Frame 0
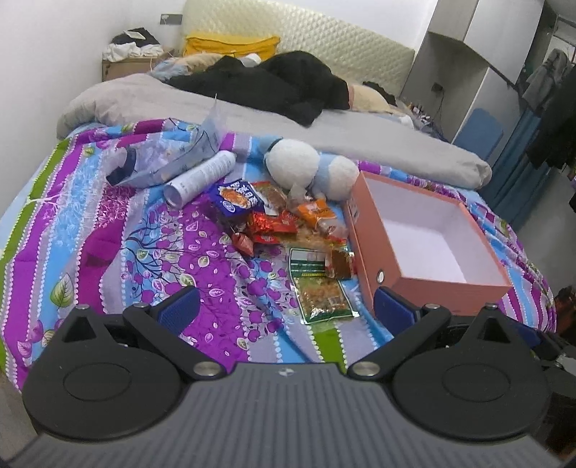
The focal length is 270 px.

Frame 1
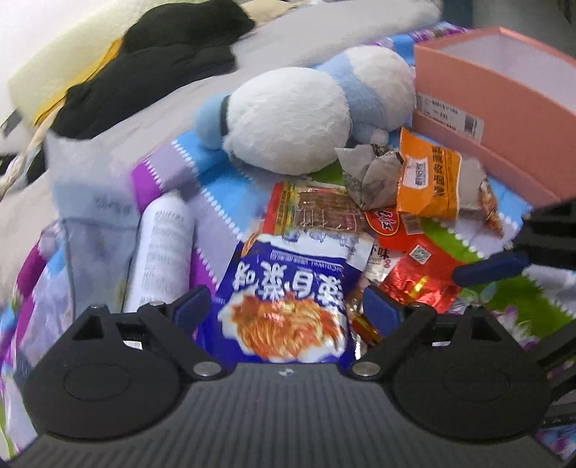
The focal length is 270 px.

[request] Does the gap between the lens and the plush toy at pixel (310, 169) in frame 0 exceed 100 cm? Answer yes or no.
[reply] No
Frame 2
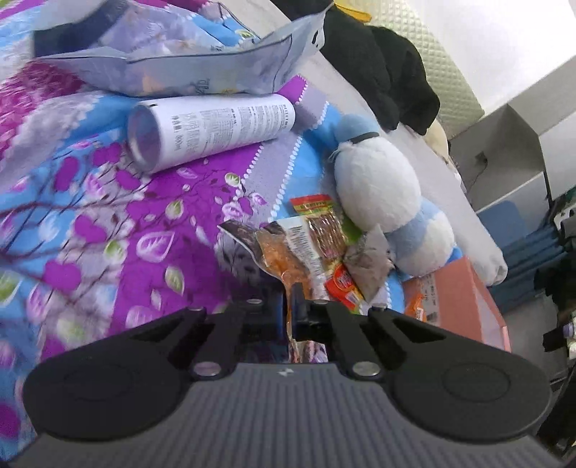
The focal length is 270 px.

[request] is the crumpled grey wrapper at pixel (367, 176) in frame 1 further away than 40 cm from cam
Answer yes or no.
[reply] No
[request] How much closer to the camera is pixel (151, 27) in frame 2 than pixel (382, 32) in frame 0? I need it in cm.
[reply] 144.4 cm
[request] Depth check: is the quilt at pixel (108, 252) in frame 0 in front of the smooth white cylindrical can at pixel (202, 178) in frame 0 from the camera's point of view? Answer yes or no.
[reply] Yes
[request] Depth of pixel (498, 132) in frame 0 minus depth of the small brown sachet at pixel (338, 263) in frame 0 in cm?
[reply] 92.3 cm
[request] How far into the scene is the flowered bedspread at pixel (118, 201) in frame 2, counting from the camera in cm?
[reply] 16.5 cm
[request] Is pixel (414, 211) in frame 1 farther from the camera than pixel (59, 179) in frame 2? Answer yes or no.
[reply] Yes
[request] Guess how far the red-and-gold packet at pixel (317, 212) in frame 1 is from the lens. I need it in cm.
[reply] 23.2 cm
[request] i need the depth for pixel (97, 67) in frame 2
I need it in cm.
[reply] 14.5 cm
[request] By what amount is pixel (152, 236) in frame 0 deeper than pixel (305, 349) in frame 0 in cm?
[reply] 7.9 cm
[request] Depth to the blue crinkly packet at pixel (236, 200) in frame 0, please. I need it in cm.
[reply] 51.1 cm
